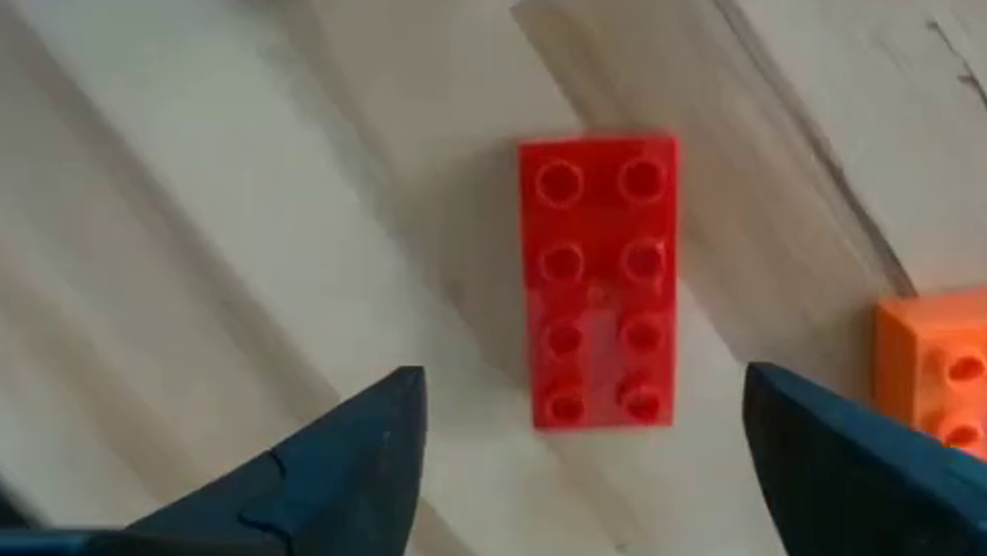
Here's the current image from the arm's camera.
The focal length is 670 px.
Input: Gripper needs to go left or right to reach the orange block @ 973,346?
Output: right
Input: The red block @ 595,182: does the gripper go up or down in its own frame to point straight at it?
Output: up
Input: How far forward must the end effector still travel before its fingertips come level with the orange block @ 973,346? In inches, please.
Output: 1.1in
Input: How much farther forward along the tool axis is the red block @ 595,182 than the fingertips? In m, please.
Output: 0.036m
